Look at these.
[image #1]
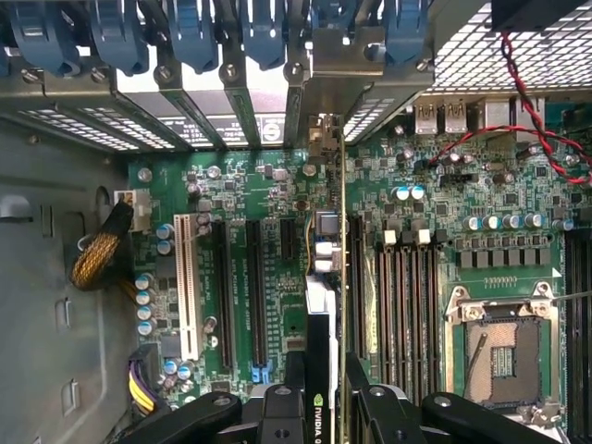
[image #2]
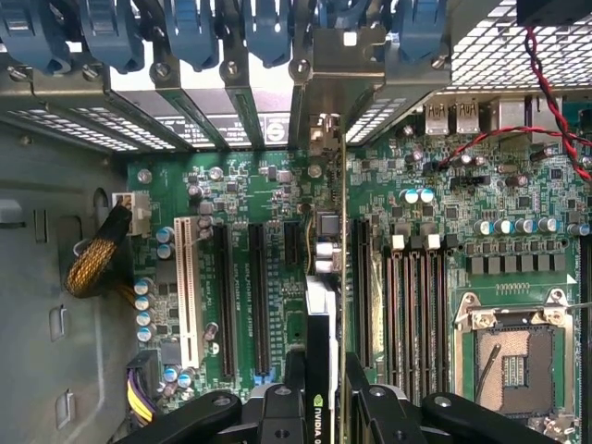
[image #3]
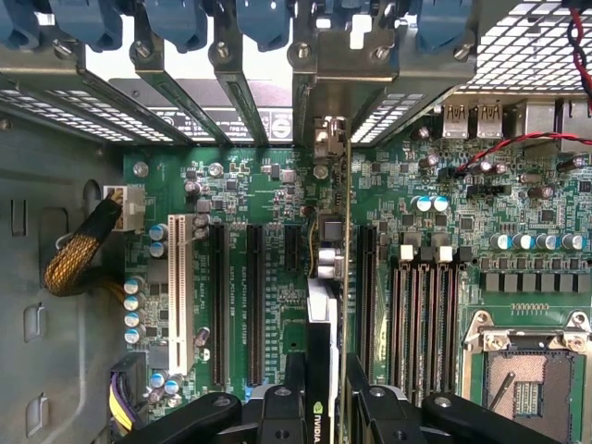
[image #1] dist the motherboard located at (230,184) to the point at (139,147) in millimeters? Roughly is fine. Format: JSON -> {"value_mm": 55}
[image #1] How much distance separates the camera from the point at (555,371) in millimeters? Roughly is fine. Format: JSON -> {"value_mm": 238}
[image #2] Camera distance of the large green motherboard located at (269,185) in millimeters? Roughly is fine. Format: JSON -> {"value_mm": 218}
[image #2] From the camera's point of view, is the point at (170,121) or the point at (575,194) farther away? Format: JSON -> {"value": "point at (575,194)"}
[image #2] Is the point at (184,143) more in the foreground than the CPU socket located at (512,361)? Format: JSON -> {"value": true}
